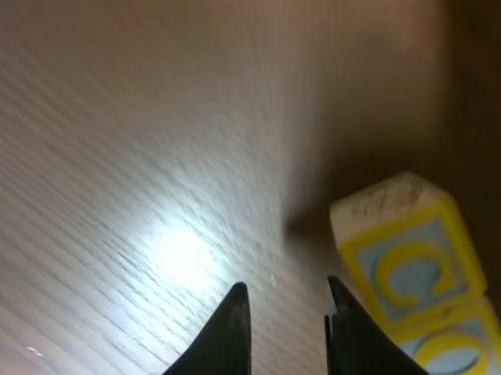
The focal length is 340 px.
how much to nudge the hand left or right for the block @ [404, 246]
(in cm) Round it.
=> Right by 3 cm.
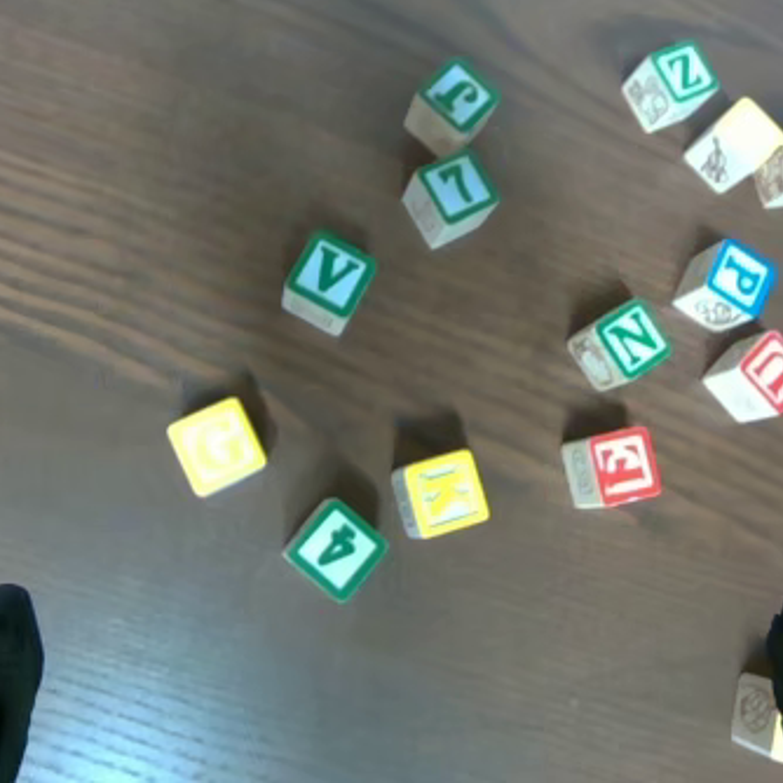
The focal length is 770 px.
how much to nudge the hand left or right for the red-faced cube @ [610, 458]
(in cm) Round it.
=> Right by 9 cm.
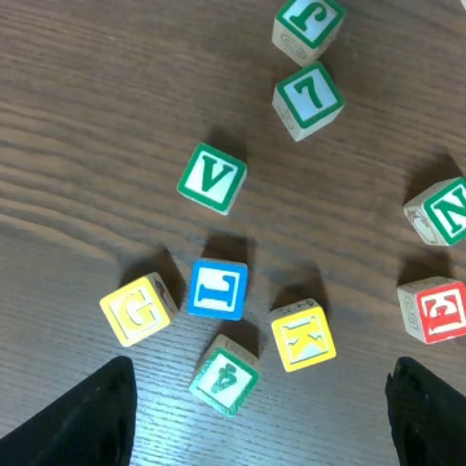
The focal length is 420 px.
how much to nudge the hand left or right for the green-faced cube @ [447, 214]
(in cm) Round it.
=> Right by 11 cm.
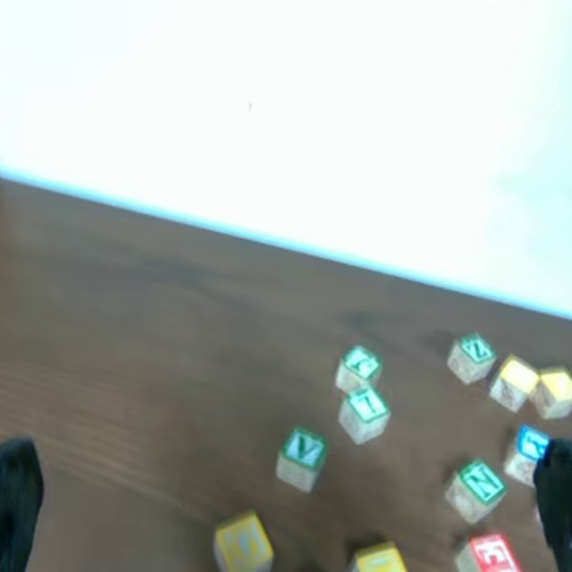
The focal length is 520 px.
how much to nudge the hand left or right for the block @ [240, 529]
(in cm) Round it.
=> Left by 3 cm.
